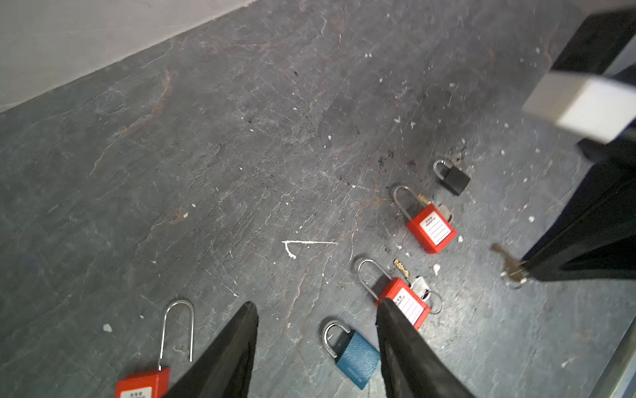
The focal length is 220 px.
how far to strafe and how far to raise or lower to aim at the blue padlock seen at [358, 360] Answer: Right 4.5 cm, then down 16.5 cm.
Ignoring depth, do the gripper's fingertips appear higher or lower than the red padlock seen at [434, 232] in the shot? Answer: Lower.
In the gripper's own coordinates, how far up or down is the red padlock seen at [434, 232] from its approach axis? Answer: Down 8.1 cm.
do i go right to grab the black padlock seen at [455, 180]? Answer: Yes.
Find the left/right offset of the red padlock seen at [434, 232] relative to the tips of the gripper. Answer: Right 14.6 cm.
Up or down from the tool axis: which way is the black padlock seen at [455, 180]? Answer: Down.
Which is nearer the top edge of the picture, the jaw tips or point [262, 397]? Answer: The jaw tips.
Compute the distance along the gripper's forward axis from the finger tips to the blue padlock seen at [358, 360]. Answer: Approximately 7.0 cm.
